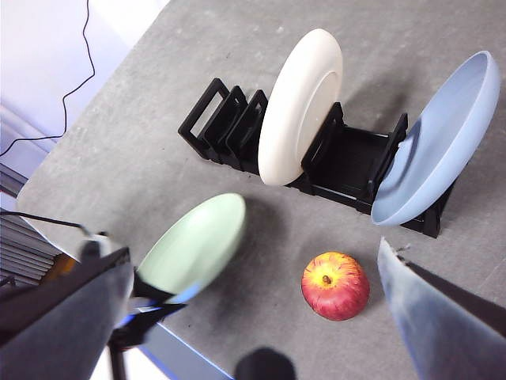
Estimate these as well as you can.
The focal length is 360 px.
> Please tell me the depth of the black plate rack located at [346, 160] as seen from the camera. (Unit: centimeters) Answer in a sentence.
Seen from the camera, the black plate rack located at [346, 160] lies at a depth of 51.5 cm.
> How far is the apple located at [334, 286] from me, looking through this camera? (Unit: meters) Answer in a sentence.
Relative to the camera, the apple located at [334, 286] sits at a depth of 0.375 m.
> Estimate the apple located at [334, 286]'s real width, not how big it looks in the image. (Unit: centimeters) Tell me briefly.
The width of the apple located at [334, 286] is 7.0 cm.
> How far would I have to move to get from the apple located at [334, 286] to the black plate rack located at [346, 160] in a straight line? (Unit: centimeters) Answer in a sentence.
The actual distance between the apple located at [334, 286] and the black plate rack located at [346, 160] is close to 20.7 cm.
